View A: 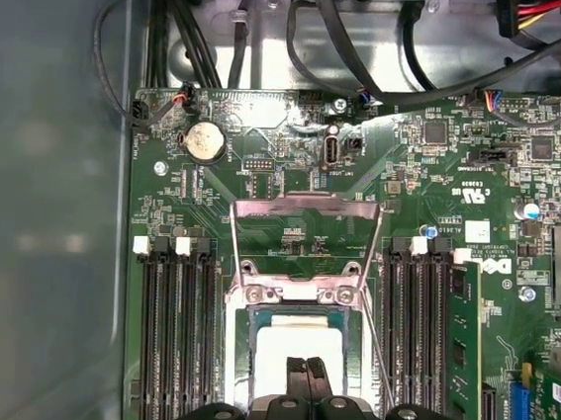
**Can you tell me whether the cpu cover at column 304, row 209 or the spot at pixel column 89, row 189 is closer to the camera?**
the spot at pixel column 89, row 189

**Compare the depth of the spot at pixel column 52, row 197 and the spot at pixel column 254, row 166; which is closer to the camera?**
the spot at pixel column 52, row 197

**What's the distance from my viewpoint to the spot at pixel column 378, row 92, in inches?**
7.5 inches

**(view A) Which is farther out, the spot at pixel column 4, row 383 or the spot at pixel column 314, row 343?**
the spot at pixel column 314, row 343

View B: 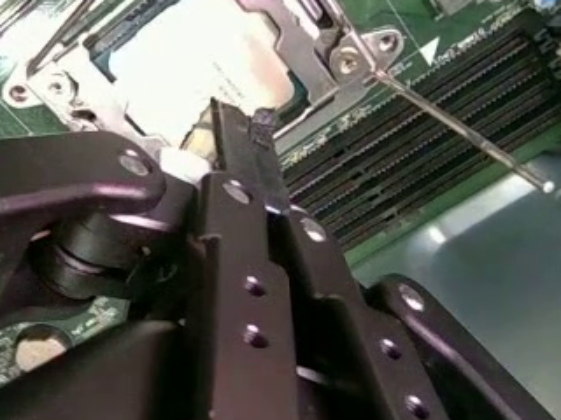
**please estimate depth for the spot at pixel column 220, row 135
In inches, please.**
5.7 inches

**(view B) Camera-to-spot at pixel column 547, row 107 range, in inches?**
8.7 inches

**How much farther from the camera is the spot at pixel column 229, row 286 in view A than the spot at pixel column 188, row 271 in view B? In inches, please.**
4.1 inches

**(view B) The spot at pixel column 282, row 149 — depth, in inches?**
8.7 inches

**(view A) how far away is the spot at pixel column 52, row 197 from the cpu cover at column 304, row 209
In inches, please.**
4.5 inches

